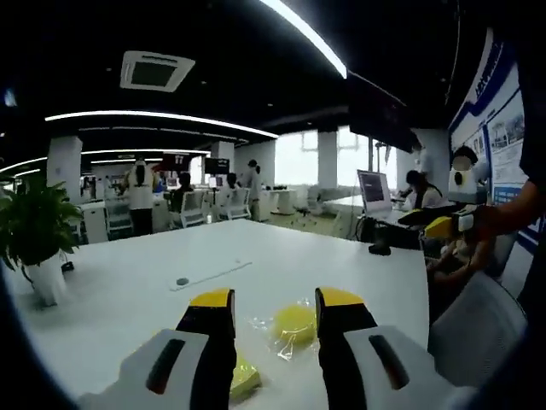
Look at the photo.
- How far away does pixel 222,173 sit from the point where this was shot? I need it in feet. No need to be exact. Answer in a sentence.
- The estimated depth of pixel 222,173 from the camera is 12 ft.
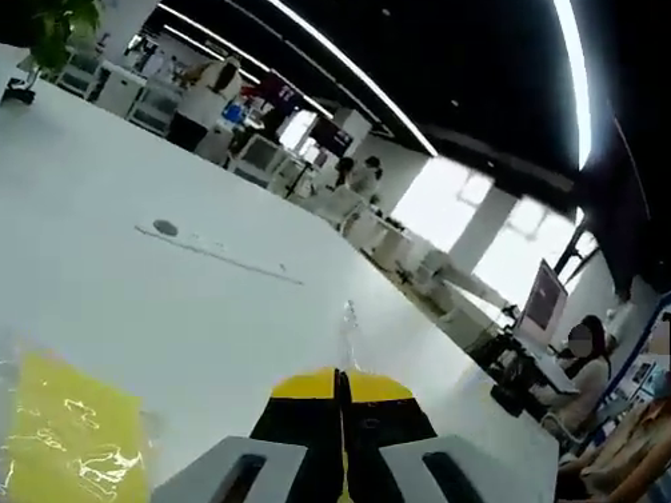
- How far away does pixel 516,158 sit from the point where this was shot? I need it in feet. No need to be exact. Answer in a sentence.
- The estimated depth of pixel 516,158 from the camera is 12 ft.
